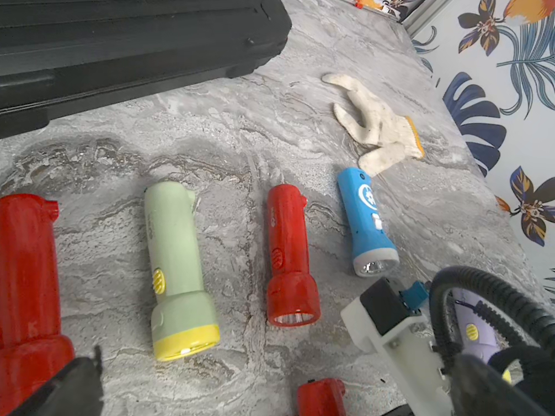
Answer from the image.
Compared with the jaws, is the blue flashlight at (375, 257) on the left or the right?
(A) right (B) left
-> A
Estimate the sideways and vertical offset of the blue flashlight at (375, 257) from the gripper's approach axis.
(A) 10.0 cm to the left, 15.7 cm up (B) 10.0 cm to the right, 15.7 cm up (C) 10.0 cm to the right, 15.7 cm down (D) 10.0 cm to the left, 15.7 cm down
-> C
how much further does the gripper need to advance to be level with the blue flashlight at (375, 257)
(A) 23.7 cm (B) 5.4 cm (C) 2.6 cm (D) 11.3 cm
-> A
